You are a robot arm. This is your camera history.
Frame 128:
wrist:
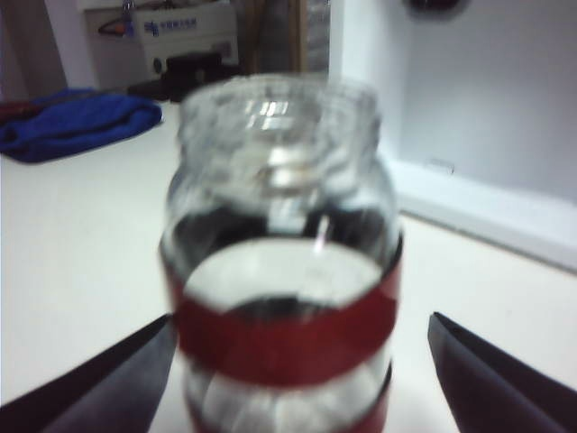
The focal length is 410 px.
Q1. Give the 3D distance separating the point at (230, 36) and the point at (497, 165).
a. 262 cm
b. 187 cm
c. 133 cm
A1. b. 187 cm

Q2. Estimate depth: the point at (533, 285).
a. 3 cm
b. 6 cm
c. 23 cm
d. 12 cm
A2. c. 23 cm

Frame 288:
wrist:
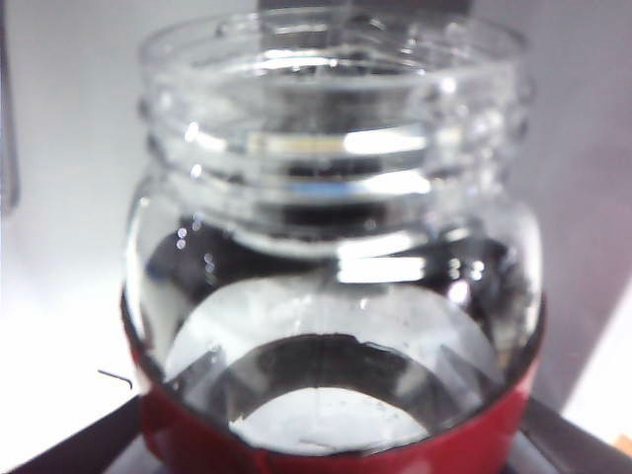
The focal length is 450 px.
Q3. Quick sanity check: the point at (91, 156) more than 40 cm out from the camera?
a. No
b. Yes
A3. a. No

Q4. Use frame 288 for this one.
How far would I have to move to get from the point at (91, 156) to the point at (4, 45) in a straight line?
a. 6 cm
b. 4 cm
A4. a. 6 cm

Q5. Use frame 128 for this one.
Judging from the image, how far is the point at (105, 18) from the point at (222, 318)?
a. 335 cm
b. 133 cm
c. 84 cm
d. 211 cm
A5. d. 211 cm

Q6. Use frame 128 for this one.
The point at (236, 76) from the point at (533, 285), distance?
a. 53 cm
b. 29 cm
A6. a. 53 cm

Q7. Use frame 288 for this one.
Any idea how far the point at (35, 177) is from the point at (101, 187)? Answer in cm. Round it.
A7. 3 cm

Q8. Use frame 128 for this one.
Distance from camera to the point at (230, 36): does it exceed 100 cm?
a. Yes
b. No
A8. a. Yes

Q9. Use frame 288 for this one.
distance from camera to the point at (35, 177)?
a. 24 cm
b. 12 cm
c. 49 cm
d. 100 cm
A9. a. 24 cm

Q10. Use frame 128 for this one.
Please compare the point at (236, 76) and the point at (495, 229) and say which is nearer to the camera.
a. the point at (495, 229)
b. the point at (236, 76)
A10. a. the point at (495, 229)

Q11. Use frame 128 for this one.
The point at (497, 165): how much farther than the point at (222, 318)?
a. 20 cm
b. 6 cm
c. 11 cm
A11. a. 20 cm

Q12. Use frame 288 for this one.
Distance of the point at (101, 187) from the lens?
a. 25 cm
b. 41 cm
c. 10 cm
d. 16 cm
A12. a. 25 cm

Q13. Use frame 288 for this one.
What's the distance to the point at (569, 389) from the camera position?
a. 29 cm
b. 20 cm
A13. a. 29 cm

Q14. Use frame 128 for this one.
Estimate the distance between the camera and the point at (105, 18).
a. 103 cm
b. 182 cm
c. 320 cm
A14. b. 182 cm

